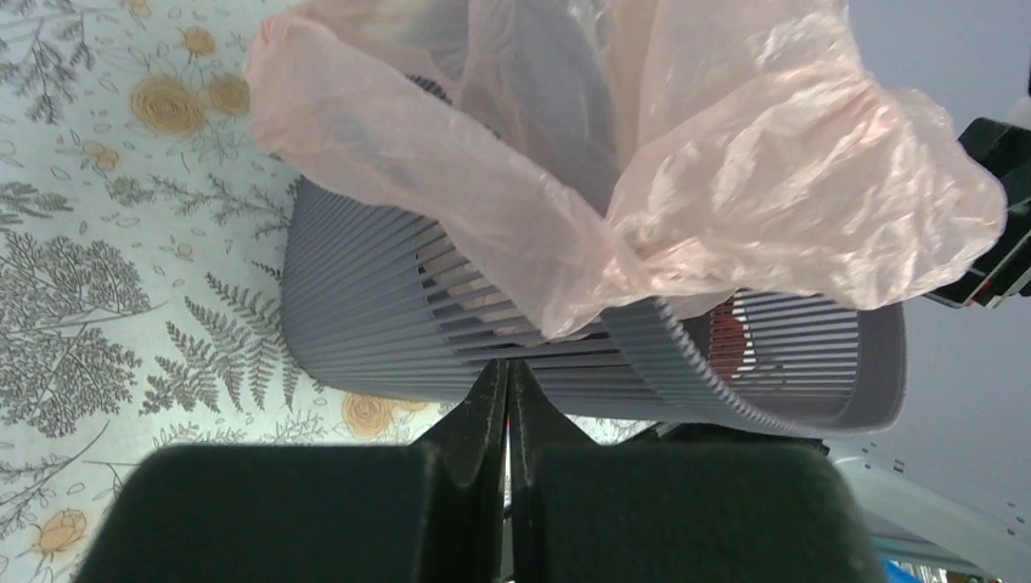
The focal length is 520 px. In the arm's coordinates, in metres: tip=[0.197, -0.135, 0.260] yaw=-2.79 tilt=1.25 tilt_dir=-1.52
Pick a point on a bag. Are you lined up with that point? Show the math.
Bag: pixel (728, 182)
Where the gripper would land if it went straight down: (256, 401)
Offset right in the picture ≈ -0.001 m
Offset up in the picture ≈ 0.030 m
Picture right, in the arm's axes = (cos(yaw), sin(yaw)) = (cos(-2.79), sin(-2.79)) = (-0.939, -0.344)
Picture up, in the arm's axes = (-sin(yaw), cos(yaw)) = (0.344, -0.939)
Move = offset right * picture right + offset up * picture up = -0.001 * (-0.939, -0.344) + 0.030 * (0.344, -0.939) = (0.011, -0.028) m
New position = tip + move = (0.197, -0.135) + (0.011, -0.028) = (0.208, -0.163) m
Length of the move = sqrt(0.011^2 + (-0.028)^2) = 0.030 m
Lined up (within 0.02 m)? 0.030 >= 0.02, so no
